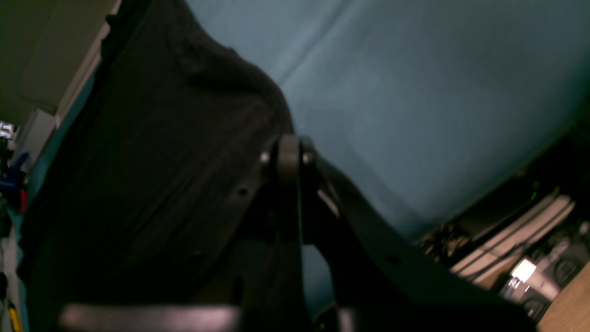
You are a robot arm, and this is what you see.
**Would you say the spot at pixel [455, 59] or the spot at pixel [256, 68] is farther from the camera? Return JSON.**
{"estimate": "spot at pixel [256, 68]"}

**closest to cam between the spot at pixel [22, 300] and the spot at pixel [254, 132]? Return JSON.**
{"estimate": "spot at pixel [254, 132]"}

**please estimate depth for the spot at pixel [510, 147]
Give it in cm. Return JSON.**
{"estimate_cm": 14.9}

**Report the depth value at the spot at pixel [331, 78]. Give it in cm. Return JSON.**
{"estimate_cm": 23.0}

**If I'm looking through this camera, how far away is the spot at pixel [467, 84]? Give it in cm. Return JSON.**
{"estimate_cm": 16.9}

